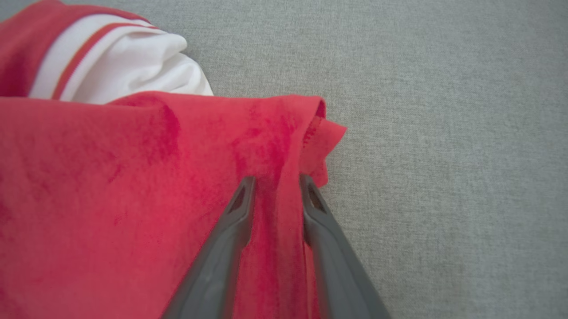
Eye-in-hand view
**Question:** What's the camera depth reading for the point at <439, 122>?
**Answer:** The point at <439, 122> sits about 13.5 centimetres away.

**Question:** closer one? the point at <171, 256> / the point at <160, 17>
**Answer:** The nearer one is the point at <171, 256>.

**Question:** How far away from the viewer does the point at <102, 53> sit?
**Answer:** 10.7 centimetres, roughly.

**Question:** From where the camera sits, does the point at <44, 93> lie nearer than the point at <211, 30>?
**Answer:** yes

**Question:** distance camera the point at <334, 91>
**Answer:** 14.2 centimetres or so.

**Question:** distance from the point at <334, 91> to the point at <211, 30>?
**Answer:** approx 10.6 centimetres

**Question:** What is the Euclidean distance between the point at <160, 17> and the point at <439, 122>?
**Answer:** Roughly 21.8 centimetres in a straight line.

